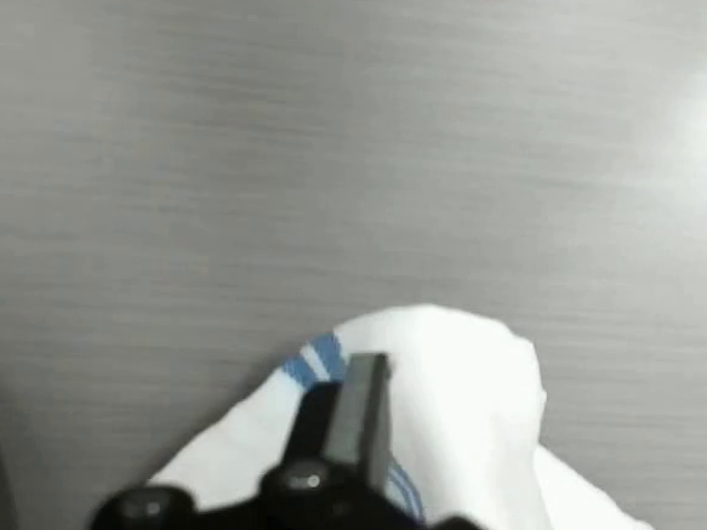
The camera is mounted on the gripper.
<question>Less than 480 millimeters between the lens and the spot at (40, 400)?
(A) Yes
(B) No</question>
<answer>A</answer>
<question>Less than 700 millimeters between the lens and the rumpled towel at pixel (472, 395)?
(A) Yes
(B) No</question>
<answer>A</answer>
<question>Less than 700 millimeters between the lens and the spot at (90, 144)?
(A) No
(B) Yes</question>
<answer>B</answer>
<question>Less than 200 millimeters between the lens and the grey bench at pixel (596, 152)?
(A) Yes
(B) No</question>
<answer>B</answer>
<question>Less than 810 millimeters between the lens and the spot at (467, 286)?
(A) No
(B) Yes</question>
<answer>B</answer>
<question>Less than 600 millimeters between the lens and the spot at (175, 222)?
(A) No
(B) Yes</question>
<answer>B</answer>
